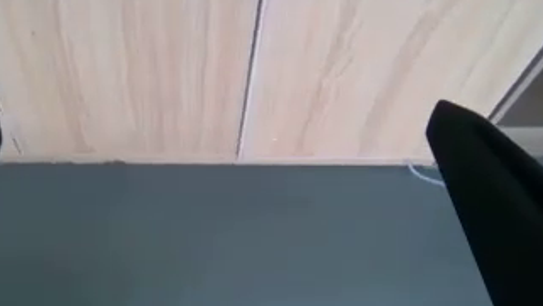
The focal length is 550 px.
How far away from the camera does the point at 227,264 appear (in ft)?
3.66

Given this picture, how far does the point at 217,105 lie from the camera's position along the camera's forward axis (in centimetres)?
100.5

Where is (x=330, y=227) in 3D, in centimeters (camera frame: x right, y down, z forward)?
(11.8, 15.3, 118.6)

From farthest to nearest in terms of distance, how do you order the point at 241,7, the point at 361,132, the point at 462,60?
the point at 361,132 → the point at 462,60 → the point at 241,7

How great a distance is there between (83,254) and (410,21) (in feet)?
2.41

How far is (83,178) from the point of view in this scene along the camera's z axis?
1.16 metres

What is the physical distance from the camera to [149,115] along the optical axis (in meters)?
1.01

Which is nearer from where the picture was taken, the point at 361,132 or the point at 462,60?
the point at 462,60

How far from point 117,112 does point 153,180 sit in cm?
23.1

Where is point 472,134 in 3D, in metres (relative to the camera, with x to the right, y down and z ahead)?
(0.037, -0.004, 0.113)

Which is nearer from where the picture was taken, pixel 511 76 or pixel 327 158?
pixel 511 76

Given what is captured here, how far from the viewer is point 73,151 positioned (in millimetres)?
1100

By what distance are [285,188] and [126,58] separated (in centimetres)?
49.1

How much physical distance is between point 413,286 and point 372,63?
46.4cm

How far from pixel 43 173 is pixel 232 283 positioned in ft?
1.54

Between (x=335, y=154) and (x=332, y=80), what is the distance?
264 millimetres

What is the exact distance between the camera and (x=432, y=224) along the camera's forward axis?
1213 millimetres

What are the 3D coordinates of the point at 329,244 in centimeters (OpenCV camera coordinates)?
(11.2, 18.5, 116.6)

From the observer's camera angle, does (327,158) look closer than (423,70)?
No

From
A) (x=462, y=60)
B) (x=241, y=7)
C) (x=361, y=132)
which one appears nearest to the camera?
(x=241, y=7)

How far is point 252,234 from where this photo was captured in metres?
1.16

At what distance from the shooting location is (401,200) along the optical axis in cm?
123.5

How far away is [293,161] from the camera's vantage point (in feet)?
4.00
